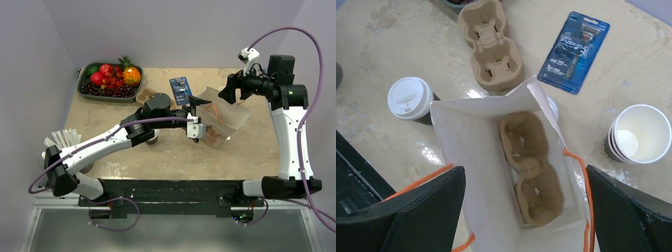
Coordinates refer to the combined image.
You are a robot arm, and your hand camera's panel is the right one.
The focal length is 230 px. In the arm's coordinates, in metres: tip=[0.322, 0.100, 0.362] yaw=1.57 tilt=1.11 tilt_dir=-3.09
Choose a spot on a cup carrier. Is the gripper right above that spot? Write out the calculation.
Cup carrier: pixel (530, 175)
Going straight down, the gripper lands at: (542, 188)
Gap right in the picture ≈ -0.020 m
Gap up in the picture ≈ 0.023 m
Picture right, in the arm's axes = (cos(yaw), sin(yaw)) = (cos(1.57), sin(1.57)) = (0.001, 1.000)
Picture up, in the arm's axes = (-sin(yaw), cos(yaw)) = (-1.000, 0.001)
Move = gap right × picture right + gap up × picture up = -0.020 × (0.001, 1.000) + 0.023 × (-1.000, 0.001) = (-0.023, -0.020) m
Target = tip + move = (0.322, 0.100) + (-0.023, -0.020) = (0.299, 0.080) m
Distance to move = √((-0.023)² + (-0.020)²) = 0.030 m
Lined up (within 0.02 m)? 0.030 ≥ 0.02, so no
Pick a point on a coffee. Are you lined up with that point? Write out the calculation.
Coffee: pixel (408, 99)
Going straight down, the gripper lands at: (542, 188)
Gap right in the picture ≈ -0.247 m
Gap up in the picture ≈ 0.164 m
Picture right, in the arm's axes = (cos(yaw), sin(yaw)) = (cos(1.57), sin(1.57)) = (0.001, 1.000)
Picture up, in the arm's axes = (-sin(yaw), cos(yaw)) = (-1.000, 0.001)
Move = gap right × picture right + gap up × picture up = -0.247 × (0.001, 1.000) + 0.164 × (-1.000, 0.001) = (-0.164, -0.247) m
Target = tip + move = (0.322, 0.100) + (-0.164, -0.247) = (0.158, -0.147) m
Distance to move = √((-0.164)² + (-0.247)²) = 0.296 m
Lined up (within 0.02 m)? 0.296 ≥ 0.02, so no
